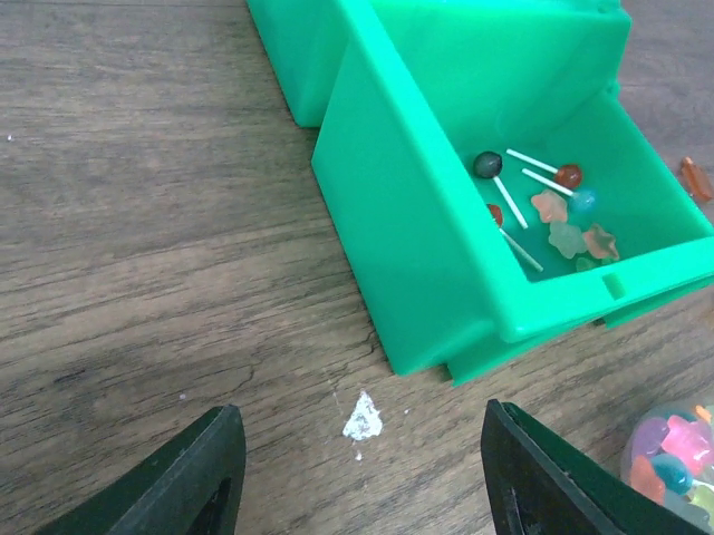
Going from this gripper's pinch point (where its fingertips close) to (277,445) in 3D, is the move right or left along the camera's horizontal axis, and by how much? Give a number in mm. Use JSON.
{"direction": "left", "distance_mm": 27}

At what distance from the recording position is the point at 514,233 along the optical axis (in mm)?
214

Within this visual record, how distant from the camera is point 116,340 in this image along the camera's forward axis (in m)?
0.138

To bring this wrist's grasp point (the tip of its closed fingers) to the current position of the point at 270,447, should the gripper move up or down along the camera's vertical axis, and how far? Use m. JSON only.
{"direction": "down", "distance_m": 0.021}

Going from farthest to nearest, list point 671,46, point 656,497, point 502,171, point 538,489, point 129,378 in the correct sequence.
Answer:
point 671,46, point 502,171, point 656,497, point 129,378, point 538,489

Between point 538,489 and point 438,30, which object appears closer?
point 538,489

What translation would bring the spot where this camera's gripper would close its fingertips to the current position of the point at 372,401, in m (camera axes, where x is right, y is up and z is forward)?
(0.003, -0.011, 0.059)

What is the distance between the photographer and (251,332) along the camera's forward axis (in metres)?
0.152

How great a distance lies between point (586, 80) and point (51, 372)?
254 millimetres

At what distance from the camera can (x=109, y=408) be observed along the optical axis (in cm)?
12.8

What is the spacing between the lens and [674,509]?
152 millimetres

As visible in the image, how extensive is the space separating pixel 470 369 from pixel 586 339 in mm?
82

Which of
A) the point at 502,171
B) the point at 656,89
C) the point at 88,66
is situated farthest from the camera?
the point at 656,89

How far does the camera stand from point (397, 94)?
0.114 m

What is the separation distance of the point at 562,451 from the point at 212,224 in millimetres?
141

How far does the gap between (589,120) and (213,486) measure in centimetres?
24.1

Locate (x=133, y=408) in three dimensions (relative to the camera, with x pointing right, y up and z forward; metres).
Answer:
(-0.069, -0.041, 0.130)

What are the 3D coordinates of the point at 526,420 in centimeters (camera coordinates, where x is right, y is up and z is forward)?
(3.0, -2.7, 8.0)

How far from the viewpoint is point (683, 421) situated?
0.557ft

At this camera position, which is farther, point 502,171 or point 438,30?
point 502,171

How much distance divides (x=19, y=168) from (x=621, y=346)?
26.0 cm

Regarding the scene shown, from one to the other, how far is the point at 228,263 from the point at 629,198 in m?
0.191

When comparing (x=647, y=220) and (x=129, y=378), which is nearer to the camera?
(x=129, y=378)

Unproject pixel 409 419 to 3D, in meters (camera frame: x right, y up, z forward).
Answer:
(0.017, -0.053, 0.155)

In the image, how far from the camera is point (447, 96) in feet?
0.613

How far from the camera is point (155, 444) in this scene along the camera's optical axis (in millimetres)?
128

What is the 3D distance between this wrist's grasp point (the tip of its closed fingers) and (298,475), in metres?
0.054
